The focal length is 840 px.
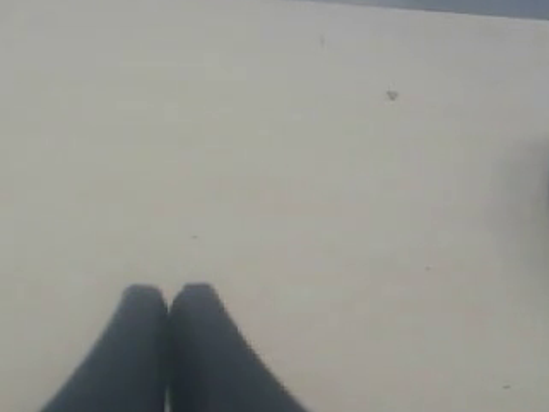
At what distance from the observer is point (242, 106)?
1.812 feet

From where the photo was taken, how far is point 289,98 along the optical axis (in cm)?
57.3

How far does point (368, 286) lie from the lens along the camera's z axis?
429 mm

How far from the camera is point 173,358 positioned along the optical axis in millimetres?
97

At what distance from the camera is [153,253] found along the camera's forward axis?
41.6 centimetres

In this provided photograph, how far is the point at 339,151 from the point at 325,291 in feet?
0.437

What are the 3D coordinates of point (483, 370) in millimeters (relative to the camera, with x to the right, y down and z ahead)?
(92, 72, 399)

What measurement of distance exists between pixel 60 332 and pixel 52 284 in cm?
3.0

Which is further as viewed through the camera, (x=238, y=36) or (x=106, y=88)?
(x=238, y=36)

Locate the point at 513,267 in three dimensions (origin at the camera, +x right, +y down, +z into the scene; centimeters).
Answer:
(12.4, 3.1, 46.5)

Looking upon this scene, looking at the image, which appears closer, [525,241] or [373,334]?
[373,334]

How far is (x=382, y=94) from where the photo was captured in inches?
23.70

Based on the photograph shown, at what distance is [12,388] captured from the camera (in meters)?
0.334

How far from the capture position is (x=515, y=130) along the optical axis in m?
0.594

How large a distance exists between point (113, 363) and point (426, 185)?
43.7cm

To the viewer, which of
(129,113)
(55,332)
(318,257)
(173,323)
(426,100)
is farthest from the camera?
(426,100)

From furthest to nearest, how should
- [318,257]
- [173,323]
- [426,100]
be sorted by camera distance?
1. [426,100]
2. [318,257]
3. [173,323]

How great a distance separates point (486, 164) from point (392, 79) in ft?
0.367

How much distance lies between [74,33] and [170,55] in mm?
74

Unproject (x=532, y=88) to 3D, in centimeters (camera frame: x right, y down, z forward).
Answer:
(19.1, -8.9, 65.3)

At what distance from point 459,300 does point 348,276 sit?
5.5cm

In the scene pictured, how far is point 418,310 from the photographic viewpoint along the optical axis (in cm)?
42.2

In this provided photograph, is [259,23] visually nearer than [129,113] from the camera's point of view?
No
